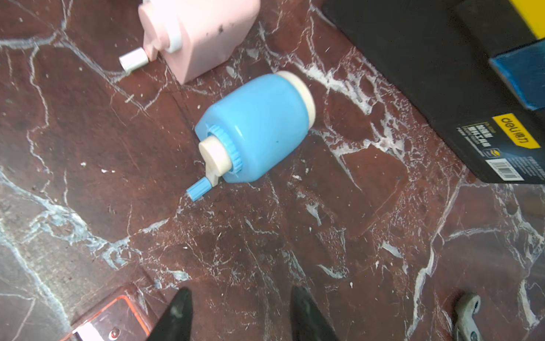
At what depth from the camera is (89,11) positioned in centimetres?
18.3

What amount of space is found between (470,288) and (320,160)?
275 millimetres

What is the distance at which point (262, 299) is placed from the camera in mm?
239

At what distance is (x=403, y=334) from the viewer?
0.314 metres

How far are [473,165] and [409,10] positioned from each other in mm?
233

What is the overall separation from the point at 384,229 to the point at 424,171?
0.321 ft

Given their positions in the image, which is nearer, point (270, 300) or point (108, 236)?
point (108, 236)

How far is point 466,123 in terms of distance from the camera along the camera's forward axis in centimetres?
32.0

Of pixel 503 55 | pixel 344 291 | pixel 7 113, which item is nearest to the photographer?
pixel 7 113

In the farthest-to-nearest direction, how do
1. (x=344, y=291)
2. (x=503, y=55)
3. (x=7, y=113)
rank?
1. (x=344, y=291)
2. (x=503, y=55)
3. (x=7, y=113)

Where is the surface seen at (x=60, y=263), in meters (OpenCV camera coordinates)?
(-0.157, 0.064, 0.167)

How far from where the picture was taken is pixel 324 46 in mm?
291

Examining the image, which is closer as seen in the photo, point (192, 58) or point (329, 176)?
point (192, 58)

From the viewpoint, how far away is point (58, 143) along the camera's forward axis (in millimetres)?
170

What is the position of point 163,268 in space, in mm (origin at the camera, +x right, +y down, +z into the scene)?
(-91, 75, 200)

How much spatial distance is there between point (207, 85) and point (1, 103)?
0.509 feet

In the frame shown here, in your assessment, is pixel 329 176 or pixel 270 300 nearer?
pixel 270 300

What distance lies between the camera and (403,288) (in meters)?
0.319

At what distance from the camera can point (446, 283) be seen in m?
0.353

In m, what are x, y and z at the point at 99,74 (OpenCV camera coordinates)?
(-0.143, -0.074, 0.184)

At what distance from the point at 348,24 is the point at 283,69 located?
93 mm

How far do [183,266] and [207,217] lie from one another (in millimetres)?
43

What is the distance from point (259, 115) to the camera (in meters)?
0.156
